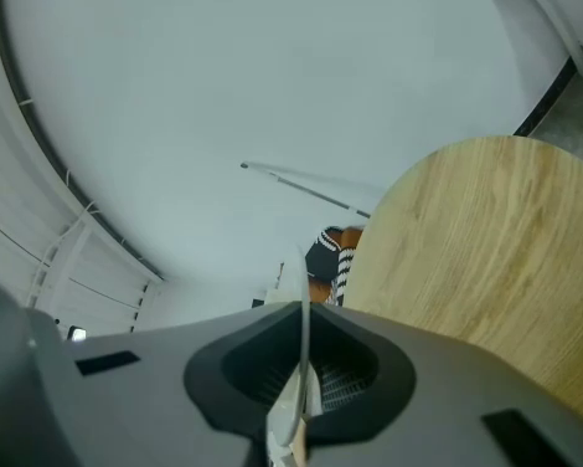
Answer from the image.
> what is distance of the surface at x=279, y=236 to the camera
1273 millimeters
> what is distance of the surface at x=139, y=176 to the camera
918 millimeters
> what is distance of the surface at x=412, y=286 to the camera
270 millimeters
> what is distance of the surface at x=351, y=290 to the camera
499 millimeters
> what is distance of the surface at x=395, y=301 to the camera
305 millimeters
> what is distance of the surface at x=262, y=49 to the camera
382 millimeters
